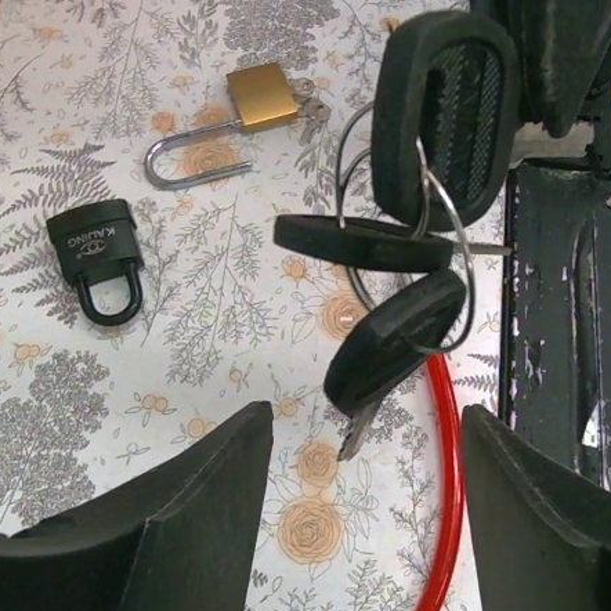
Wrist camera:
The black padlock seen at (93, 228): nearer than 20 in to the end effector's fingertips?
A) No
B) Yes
B

